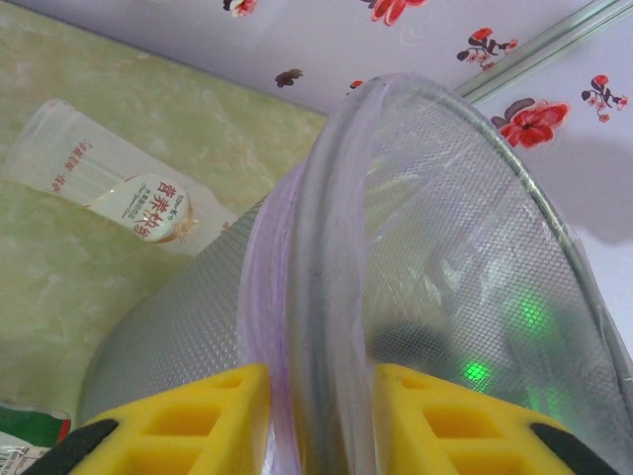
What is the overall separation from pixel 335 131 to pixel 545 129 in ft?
2.11

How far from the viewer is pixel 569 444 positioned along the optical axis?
0.199ft

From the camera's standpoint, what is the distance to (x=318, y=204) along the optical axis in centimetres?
9.5

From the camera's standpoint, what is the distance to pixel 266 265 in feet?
0.35

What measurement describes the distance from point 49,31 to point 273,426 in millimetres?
426

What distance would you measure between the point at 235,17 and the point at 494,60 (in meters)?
0.44

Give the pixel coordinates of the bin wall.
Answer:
(445, 247)

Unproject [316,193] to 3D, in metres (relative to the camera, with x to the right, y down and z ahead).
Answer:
(0.000, -0.011, 0.096)

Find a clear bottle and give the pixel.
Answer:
(109,183)

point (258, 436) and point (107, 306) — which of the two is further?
point (107, 306)

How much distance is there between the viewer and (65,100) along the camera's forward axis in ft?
1.13

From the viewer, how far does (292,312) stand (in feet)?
0.29

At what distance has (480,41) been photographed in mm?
581

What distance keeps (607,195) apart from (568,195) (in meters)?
0.05

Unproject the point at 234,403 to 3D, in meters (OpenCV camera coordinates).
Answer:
(-0.015, 0.031, 0.073)

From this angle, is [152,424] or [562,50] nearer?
[152,424]

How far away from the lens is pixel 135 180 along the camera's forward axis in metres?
0.29

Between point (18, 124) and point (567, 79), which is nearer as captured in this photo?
point (18, 124)

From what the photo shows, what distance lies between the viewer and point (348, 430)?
0.08 metres
